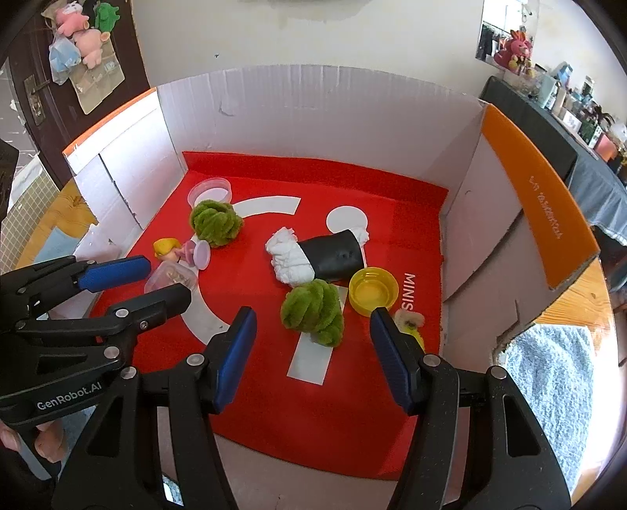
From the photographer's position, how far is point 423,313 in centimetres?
13.9

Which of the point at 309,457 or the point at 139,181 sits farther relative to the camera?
the point at 139,181

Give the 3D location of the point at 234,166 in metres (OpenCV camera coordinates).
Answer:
(-0.074, -0.080, 0.213)

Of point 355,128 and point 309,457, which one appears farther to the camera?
point 355,128

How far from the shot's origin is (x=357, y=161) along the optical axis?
0.591 ft

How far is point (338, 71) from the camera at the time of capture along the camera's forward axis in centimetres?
13.0

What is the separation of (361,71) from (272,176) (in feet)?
0.398

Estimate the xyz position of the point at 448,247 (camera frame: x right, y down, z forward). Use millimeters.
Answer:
(102, -2, 160)

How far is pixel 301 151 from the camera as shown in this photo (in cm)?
18.8

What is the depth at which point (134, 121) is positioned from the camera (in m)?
0.146

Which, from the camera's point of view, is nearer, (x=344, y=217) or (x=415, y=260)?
(x=415, y=260)

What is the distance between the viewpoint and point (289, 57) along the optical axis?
2.782 feet

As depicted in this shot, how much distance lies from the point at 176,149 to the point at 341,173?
0.569 ft

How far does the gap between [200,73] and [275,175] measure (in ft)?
4.201

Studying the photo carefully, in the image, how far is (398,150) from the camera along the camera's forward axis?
0.160 m

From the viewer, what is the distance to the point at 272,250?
153 millimetres

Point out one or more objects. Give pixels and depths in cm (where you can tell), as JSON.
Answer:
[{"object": "black band", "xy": [314, 257]}, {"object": "yellow cap", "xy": [373, 291], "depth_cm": 14.6}, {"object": "white cardboard box", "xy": [314, 118], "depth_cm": 16.3}, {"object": "smaller green yarn ball", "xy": [314, 310], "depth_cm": 12.0}]

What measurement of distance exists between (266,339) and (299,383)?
3.3 centimetres
